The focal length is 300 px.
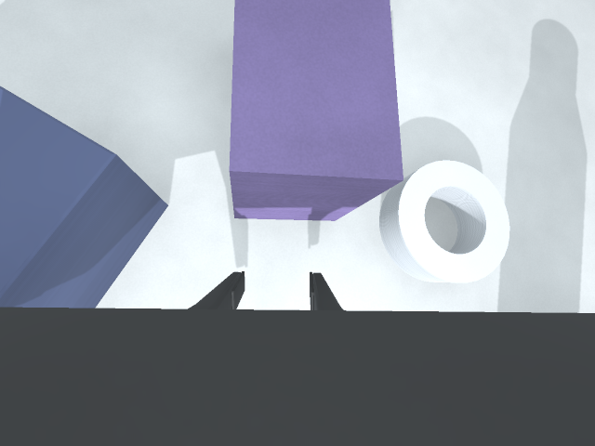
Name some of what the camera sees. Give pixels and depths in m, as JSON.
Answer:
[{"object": "cube", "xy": [64, 211], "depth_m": 0.072}, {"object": "block", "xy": [312, 108], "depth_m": 0.083}]

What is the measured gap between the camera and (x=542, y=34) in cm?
19.5

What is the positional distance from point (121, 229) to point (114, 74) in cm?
8.4

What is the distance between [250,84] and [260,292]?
0.285 ft

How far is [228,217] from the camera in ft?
0.45

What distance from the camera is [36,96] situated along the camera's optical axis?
0.13m

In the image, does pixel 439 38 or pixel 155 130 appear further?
pixel 439 38

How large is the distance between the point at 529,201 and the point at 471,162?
4.1cm

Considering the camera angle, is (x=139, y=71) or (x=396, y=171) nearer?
(x=396, y=171)

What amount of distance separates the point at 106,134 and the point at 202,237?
63 mm

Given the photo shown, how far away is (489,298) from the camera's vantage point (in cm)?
15.4

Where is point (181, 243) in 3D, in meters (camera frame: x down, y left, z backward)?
(0.009, 0.051, -0.131)

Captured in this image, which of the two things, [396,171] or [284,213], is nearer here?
[396,171]

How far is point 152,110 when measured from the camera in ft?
0.46

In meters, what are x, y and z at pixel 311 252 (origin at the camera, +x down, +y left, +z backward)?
(0.014, -0.007, -0.141)

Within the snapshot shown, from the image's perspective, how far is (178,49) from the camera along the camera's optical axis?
146mm

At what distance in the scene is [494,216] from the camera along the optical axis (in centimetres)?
14.1

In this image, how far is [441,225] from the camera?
156mm
